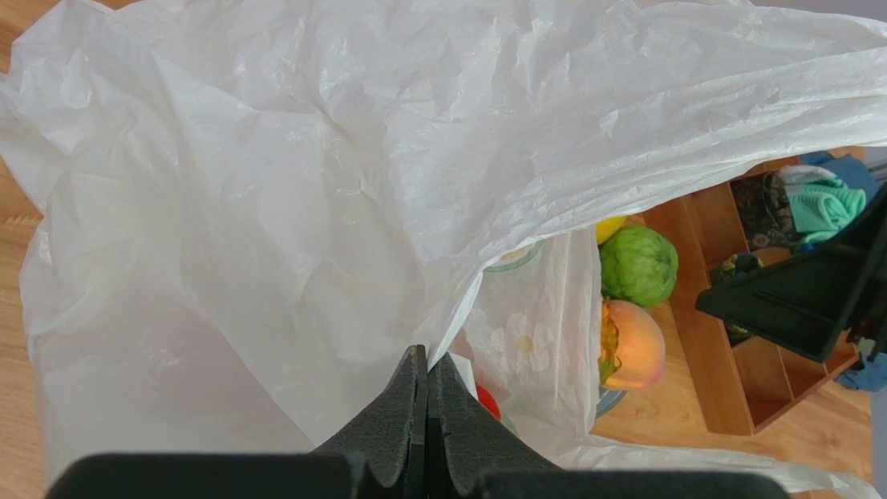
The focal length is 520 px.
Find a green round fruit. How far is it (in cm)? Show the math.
Pixel: (638, 253)
Endpoints: (639, 225), (639, 305)
Apparent size = 305 - 225 = 80 px
True size: about 6.8 cm
Distance = focal length * true size / apparent size = 520 * 6.8 / 80 = 44.2 cm
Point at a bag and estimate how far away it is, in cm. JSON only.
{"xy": [285, 159], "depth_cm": 20.4}
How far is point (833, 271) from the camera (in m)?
0.285
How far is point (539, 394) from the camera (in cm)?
33.6
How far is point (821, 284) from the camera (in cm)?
29.1
